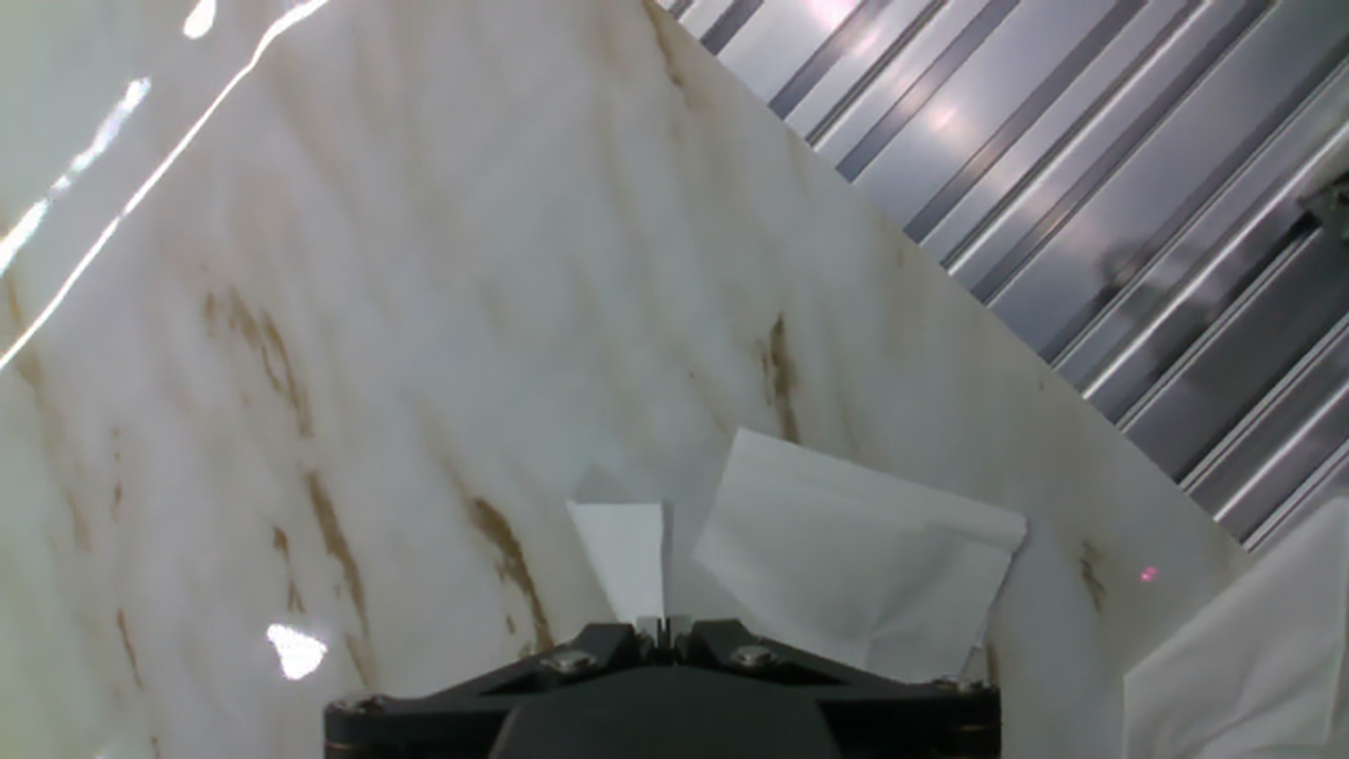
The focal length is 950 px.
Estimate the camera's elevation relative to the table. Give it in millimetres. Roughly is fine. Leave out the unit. 417
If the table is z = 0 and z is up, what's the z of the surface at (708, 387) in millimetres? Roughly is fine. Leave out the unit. 0
